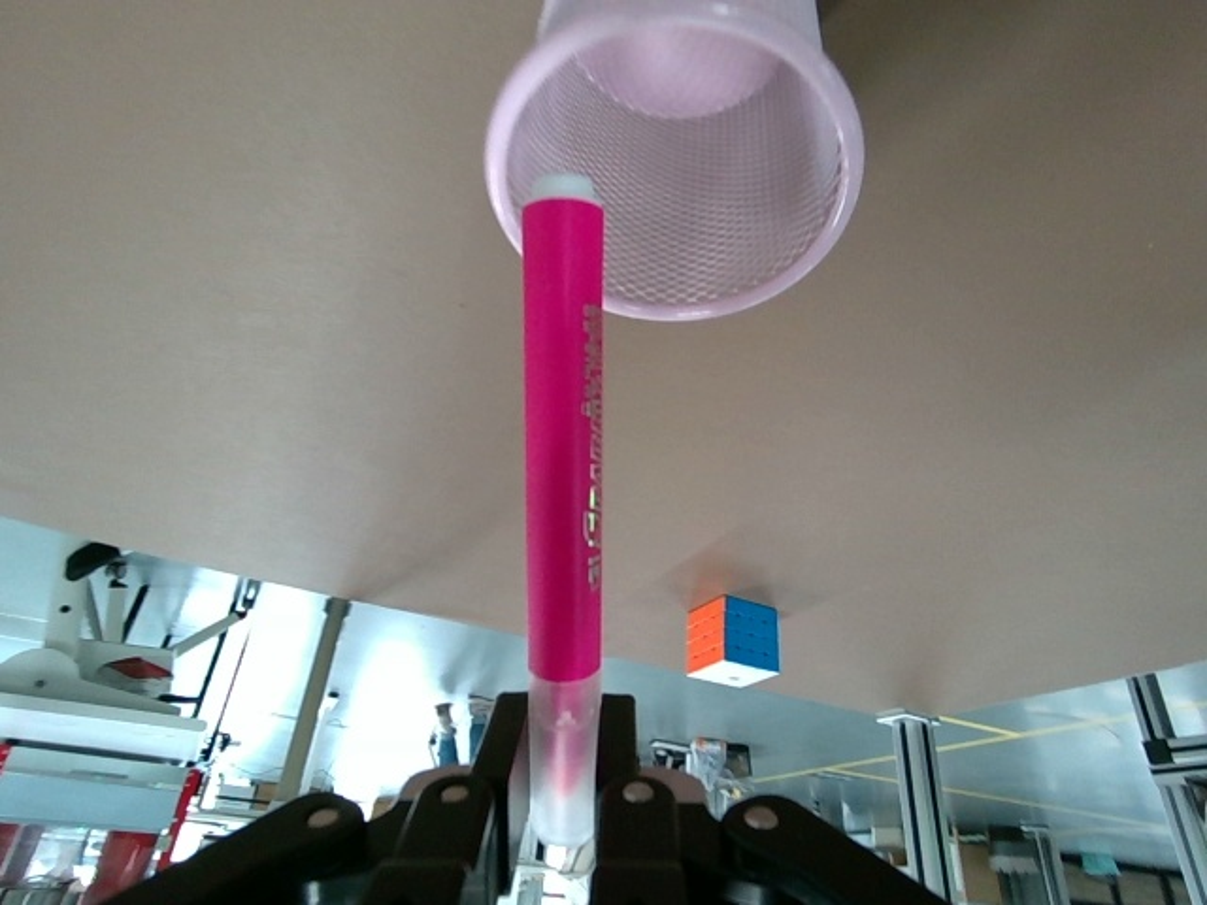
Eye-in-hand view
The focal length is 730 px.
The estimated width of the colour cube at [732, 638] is 0.084 metres.
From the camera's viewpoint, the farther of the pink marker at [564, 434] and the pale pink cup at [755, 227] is the pale pink cup.
